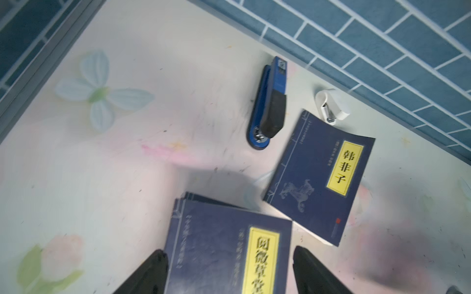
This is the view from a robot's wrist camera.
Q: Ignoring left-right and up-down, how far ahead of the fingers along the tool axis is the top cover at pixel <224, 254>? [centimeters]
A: approx. 5.2 centimeters
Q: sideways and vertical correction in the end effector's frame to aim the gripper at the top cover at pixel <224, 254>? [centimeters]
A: left: 0.6 centimeters, down: 8.0 centimeters
